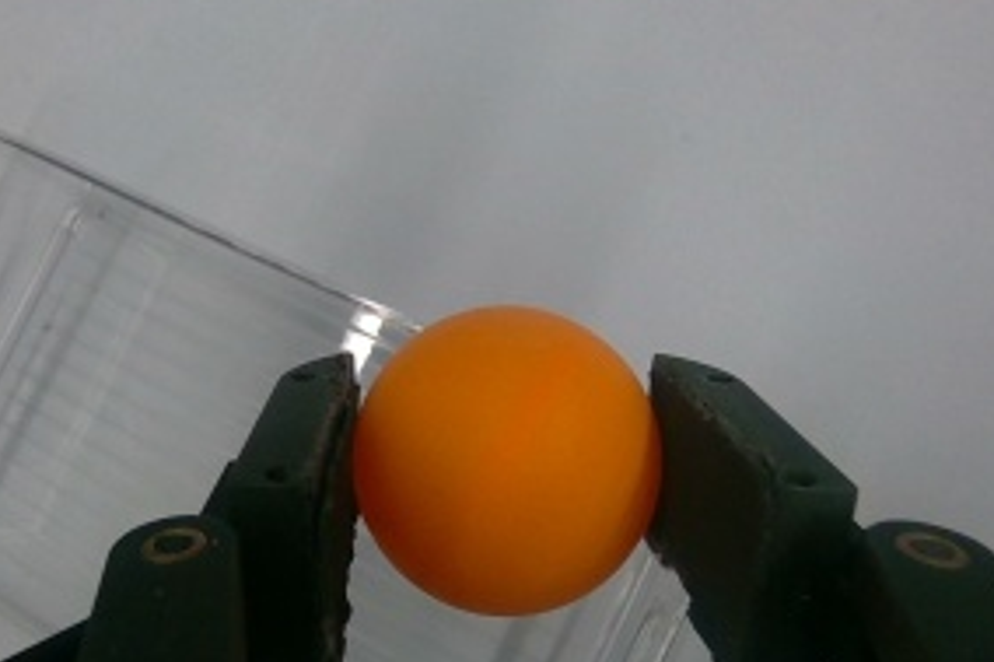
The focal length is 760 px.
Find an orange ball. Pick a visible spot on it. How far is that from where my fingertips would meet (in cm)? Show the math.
Where the fingertips would meet: at (502, 418), depth: about 11.4 cm
Orange ball: at (505, 436), depth: about 7.7 cm
Ahead = object depth - fingertip depth = 7.7 - 11.4 = -3.7 cm
Right of the fingertips: about -0.3 cm
Down from the fingertips: about -0.1 cm
Straight-line distance = sqrt(ahead^2 + right^2 + down^2) = sqrt((-3.7)^2 + (-0.3)^2 + (-0.1)^2) = 3.7 cm
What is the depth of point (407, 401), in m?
0.08
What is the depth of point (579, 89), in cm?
26.8
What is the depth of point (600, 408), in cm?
8.0
